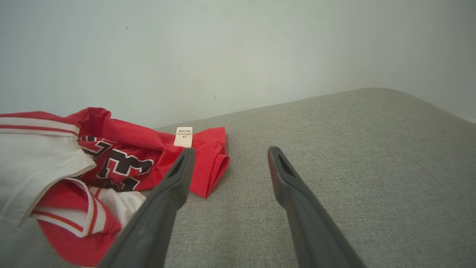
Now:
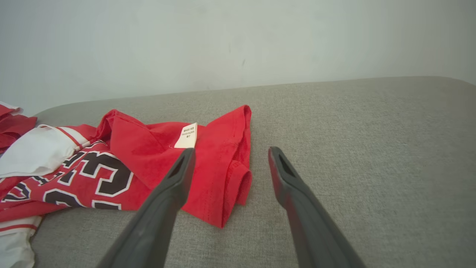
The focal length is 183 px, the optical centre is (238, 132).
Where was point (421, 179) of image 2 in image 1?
[341, 156]
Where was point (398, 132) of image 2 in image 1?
[327, 129]
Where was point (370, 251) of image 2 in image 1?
hidden
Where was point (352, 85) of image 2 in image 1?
[298, 103]
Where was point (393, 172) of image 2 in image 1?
[320, 154]
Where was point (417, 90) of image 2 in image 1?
[346, 99]
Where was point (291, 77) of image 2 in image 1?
[257, 105]
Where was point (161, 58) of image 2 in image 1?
[145, 102]
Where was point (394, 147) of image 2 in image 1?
[322, 139]
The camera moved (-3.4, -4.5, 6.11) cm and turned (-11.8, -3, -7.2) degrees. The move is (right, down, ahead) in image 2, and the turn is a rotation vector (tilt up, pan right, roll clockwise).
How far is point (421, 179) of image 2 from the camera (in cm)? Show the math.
Match in image 1: (341, 156)
Lens distortion: too large to triangulate
Depth by eye ≈ 16.8 cm
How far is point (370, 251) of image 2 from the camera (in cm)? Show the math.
Match in image 1: hidden, so can't triangulate
Depth by eye ≈ 13.4 cm
